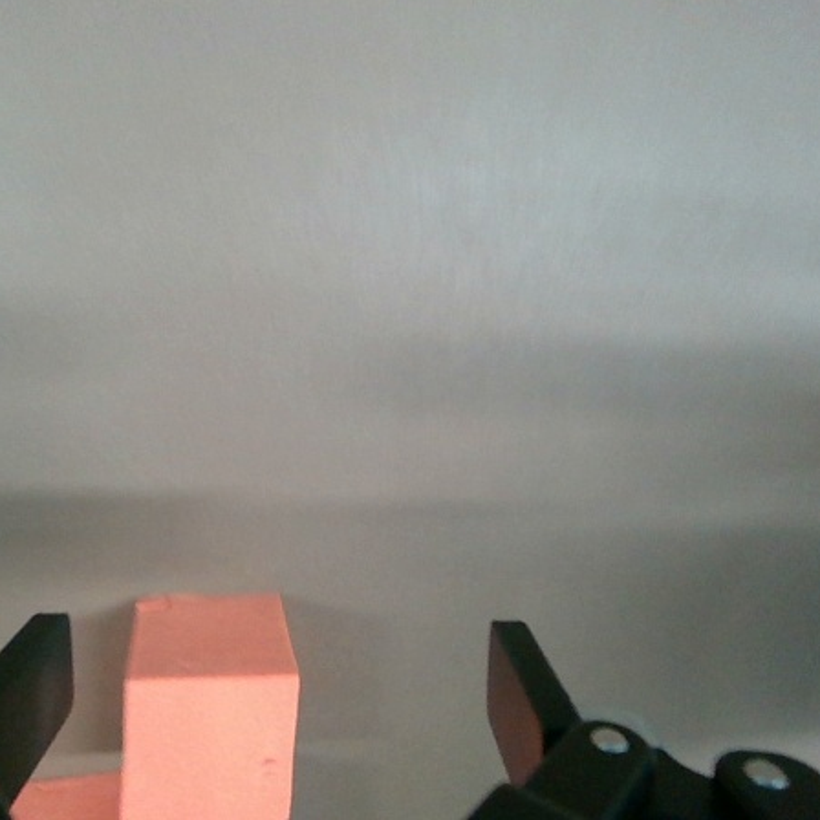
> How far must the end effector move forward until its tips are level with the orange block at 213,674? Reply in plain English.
Along where the gripper points, the separation between its tips and the orange block at 213,674 is 7.5 centimetres.
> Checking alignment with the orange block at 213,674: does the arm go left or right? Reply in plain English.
Measured against the claw, the orange block at 213,674 lies left.
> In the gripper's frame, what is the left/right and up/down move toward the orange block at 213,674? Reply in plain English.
Aligning the claw with the orange block at 213,674 in the gripper's frame takes 2.9 centimetres left and 4.3 centimetres down.
